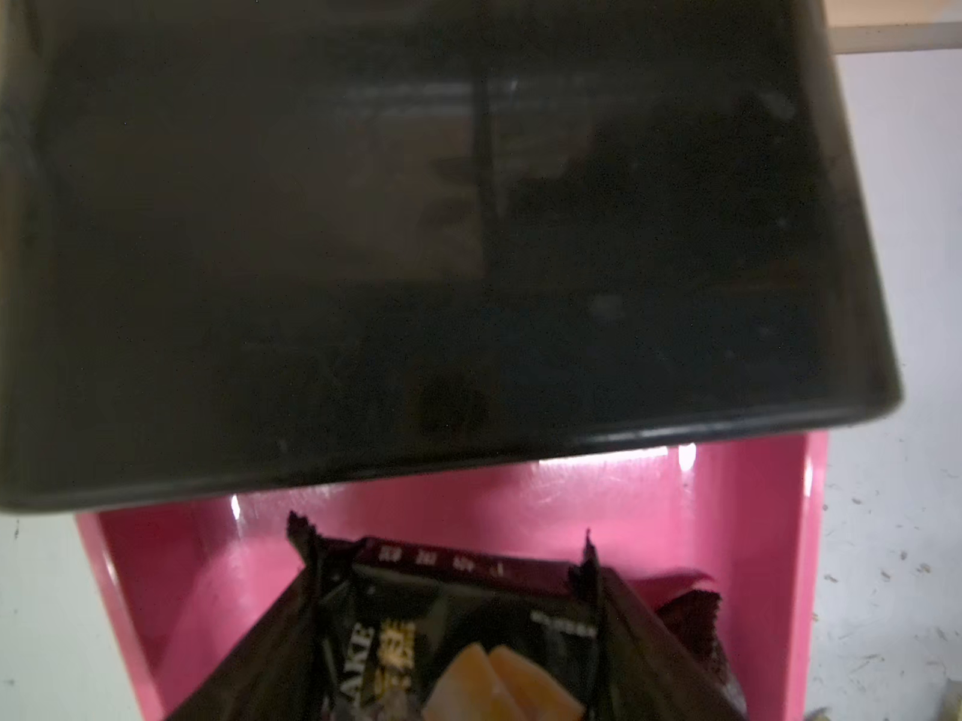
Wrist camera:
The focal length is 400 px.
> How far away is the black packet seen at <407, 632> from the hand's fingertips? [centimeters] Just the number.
2.3
